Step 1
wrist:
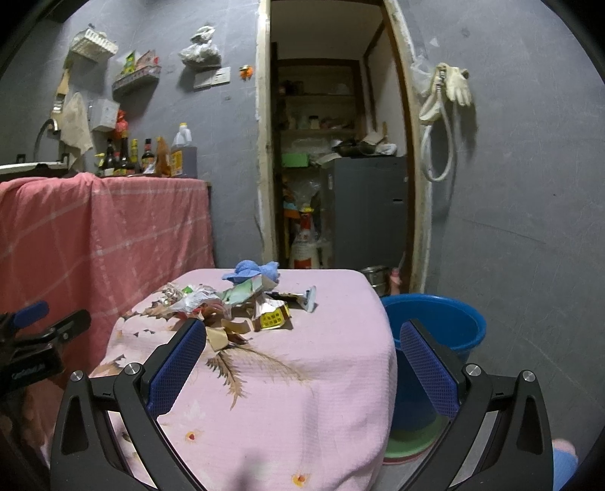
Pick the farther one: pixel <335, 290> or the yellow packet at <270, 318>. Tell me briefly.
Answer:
Pixel <335, 290> sits farther back.
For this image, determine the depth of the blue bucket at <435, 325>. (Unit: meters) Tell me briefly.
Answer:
Its depth is about 0.510 m.
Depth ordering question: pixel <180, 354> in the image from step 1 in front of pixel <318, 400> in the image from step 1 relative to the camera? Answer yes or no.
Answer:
Yes
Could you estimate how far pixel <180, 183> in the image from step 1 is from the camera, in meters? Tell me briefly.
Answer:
About 0.633 m.
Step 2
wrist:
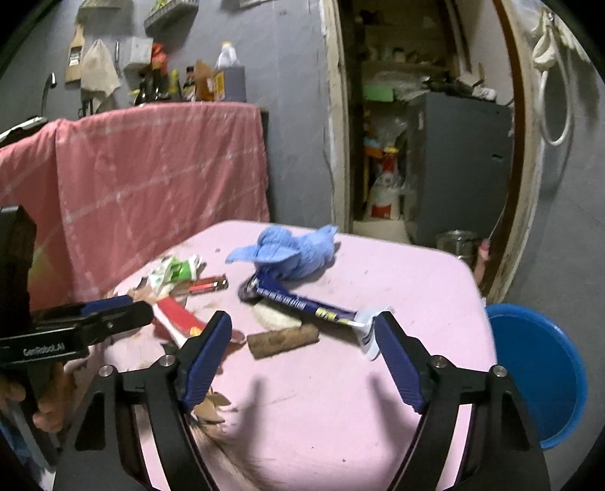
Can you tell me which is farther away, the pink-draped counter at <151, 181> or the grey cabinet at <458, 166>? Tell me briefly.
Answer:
My answer is the grey cabinet.
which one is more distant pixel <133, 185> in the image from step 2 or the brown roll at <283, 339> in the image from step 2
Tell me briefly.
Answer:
Farther: pixel <133, 185> in the image from step 2
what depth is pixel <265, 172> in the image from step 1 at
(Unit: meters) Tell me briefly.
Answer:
I'd say 0.924 m.
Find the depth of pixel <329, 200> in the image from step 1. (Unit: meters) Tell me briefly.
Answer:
It's 1.459 m away.
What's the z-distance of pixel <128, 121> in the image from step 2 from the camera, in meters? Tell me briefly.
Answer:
Roughly 0.255 m.
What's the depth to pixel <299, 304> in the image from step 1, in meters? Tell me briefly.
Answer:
It's 0.392 m away.
